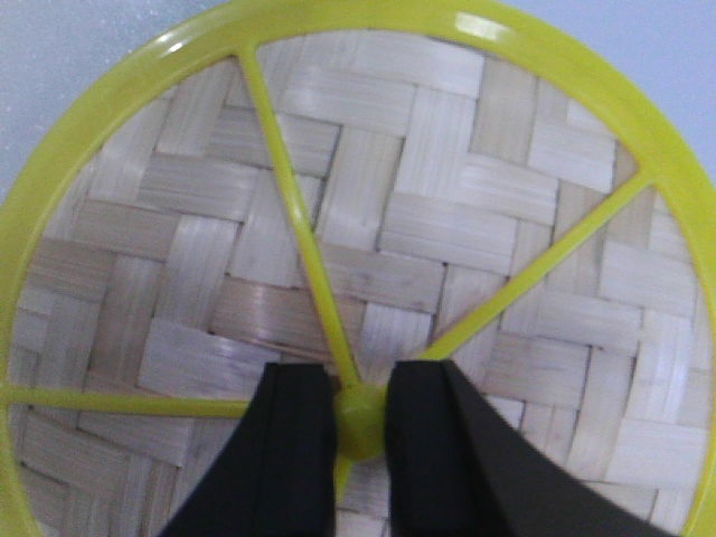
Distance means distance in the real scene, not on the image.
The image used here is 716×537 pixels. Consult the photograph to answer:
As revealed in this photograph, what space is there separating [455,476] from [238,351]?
0.066m

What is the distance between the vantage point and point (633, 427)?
14.3 centimetres

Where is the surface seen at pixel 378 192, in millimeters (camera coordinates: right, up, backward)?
(6, 16, -138)

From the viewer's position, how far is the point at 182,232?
140mm

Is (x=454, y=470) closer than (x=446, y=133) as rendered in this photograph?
Yes

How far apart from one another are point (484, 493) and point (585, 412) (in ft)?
0.241

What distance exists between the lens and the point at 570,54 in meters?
0.150

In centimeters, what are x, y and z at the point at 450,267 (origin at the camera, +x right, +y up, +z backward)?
(2.4, -0.3, -13.6)

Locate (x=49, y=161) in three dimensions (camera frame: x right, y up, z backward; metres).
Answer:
(-0.082, 0.025, -0.150)

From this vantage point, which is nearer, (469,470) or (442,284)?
(469,470)

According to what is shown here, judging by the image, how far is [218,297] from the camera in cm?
13.7

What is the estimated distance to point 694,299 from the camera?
0.487 ft

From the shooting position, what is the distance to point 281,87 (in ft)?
0.473

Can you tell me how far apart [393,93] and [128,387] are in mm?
101

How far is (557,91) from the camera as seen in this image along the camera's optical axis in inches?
5.81

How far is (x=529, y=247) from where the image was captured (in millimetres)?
140

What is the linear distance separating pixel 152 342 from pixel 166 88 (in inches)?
2.64

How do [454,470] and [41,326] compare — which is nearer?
[454,470]

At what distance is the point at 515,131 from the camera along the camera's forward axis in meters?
0.144

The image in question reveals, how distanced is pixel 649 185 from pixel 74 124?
15.5 centimetres

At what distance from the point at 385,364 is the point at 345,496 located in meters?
0.033
